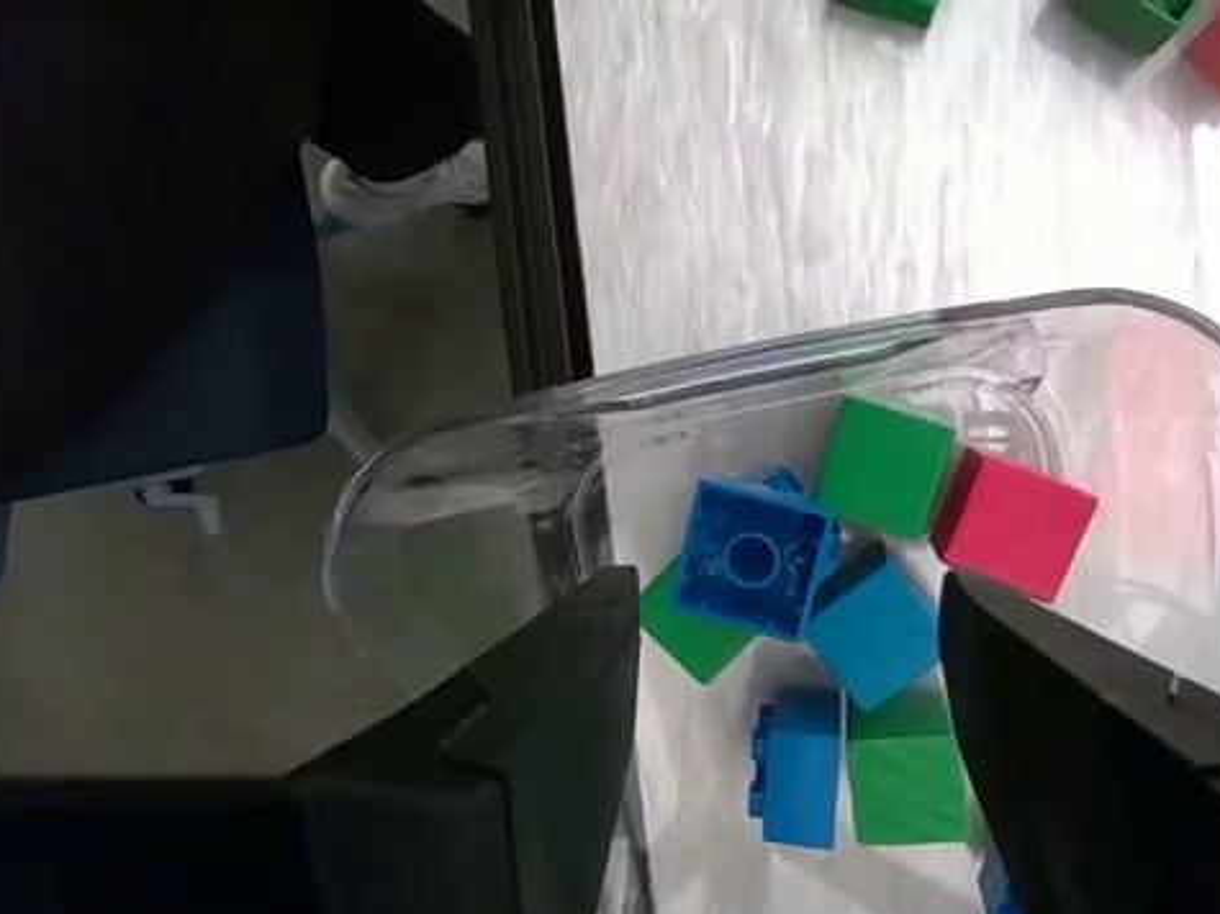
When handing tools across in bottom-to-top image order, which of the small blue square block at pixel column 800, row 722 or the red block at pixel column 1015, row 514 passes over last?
the red block
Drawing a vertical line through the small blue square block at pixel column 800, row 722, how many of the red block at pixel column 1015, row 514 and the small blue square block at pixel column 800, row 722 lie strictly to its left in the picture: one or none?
none
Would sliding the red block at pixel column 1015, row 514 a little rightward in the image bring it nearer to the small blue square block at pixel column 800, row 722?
no
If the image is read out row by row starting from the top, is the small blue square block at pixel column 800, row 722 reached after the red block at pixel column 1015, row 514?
yes
